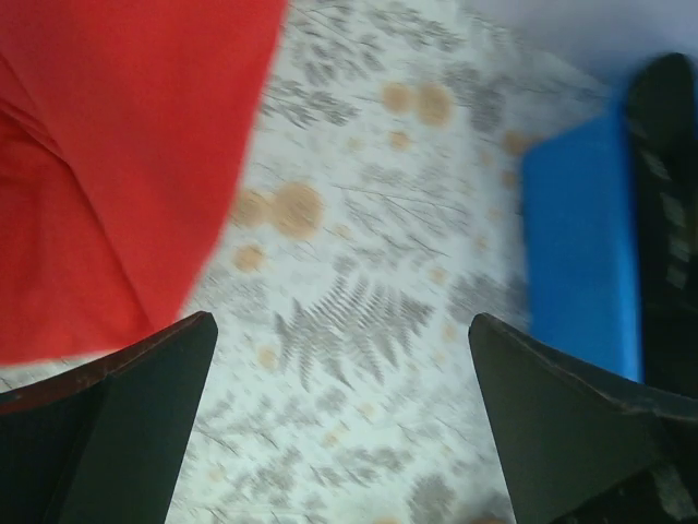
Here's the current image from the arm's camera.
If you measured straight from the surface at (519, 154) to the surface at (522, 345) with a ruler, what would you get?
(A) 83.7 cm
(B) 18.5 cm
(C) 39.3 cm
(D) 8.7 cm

C

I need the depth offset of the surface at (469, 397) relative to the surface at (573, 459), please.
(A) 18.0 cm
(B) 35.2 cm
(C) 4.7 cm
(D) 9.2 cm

B

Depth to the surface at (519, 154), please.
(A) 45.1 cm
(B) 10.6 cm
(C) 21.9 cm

A

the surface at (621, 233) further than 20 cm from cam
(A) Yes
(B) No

A

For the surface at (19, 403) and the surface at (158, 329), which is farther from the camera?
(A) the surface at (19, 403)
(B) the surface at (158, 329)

B

